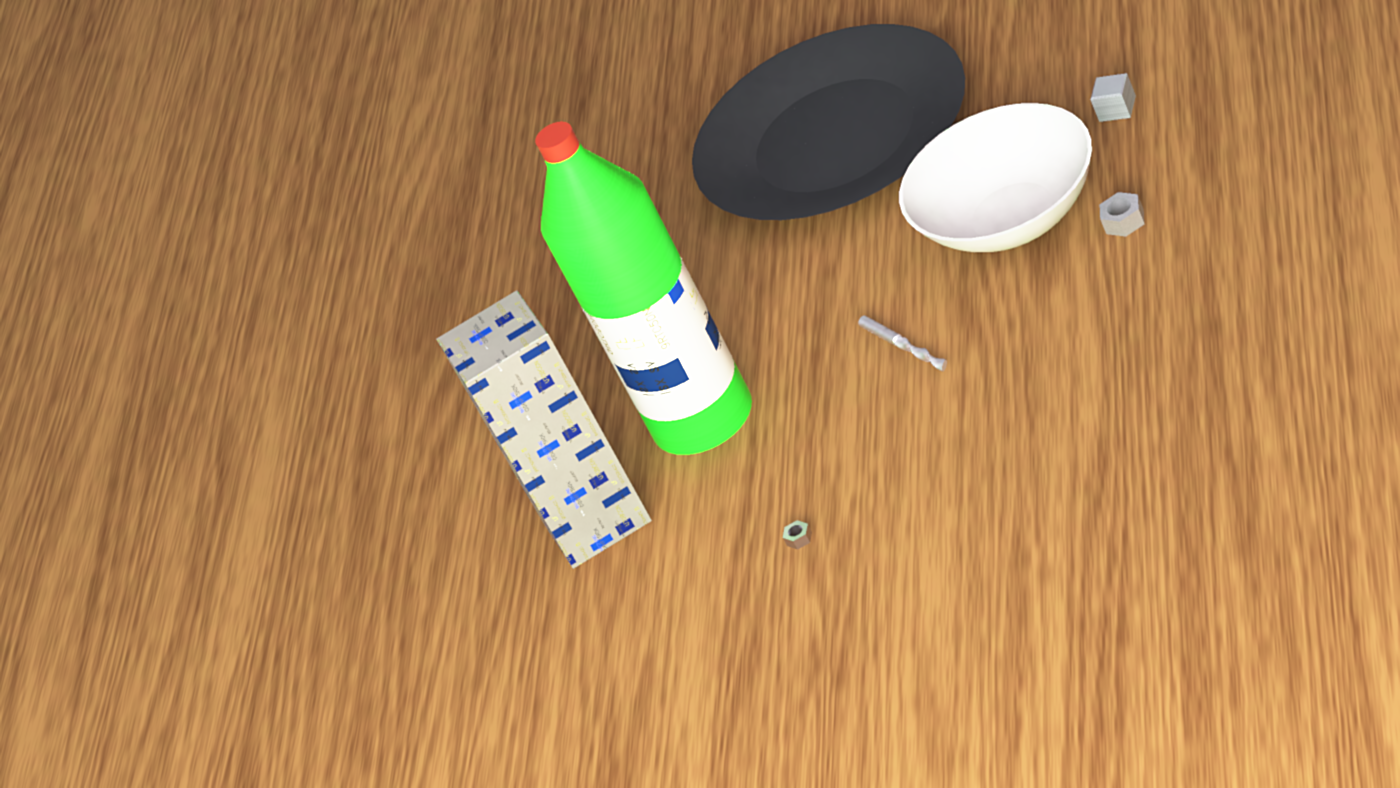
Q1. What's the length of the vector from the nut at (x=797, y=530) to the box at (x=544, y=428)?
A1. 0.7 ft

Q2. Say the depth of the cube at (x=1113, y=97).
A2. 10.1 ft

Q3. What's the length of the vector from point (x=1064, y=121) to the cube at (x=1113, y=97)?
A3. 0.2 ft

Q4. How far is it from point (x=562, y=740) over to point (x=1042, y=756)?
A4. 1.3 ft

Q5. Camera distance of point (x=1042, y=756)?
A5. 8.5 ft

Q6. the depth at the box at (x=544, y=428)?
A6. 9.4 ft

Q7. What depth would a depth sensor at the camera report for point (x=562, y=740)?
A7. 9.2 ft

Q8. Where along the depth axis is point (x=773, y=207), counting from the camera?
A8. 10.4 ft

